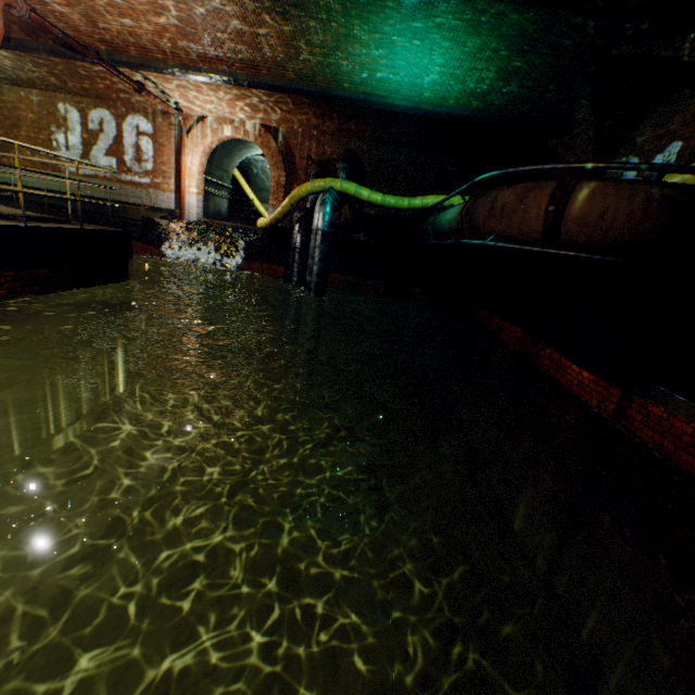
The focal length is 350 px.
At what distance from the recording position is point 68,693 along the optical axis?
4.39 meters

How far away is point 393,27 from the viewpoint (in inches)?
273

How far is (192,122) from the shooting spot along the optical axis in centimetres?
1422

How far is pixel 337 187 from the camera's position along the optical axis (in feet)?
37.5

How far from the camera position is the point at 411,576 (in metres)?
6.43

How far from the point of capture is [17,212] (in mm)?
7105

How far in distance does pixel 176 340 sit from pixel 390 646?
12868mm

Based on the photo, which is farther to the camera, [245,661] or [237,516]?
[237,516]

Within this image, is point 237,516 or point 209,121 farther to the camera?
point 209,121

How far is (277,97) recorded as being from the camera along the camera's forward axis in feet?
38.1

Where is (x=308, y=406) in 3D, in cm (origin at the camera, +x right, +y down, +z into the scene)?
(-134, 205, 1205)

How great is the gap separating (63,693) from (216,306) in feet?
38.5

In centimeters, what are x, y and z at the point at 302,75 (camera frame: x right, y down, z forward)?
(-118, -711, 908)

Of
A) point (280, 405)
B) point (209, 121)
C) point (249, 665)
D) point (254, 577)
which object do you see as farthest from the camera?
point (209, 121)

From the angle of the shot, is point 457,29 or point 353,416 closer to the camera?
point 457,29

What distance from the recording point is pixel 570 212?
15.1 ft

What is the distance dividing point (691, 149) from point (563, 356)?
5.11m

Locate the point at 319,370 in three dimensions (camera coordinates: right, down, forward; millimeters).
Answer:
(-1126, 949, 14125)

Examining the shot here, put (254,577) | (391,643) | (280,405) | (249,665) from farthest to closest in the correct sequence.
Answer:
(280,405) > (254,577) > (391,643) > (249,665)

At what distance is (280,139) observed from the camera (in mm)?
14203

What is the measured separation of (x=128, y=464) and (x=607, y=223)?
32.7ft

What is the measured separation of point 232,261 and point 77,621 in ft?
36.8

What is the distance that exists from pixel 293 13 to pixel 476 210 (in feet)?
18.1
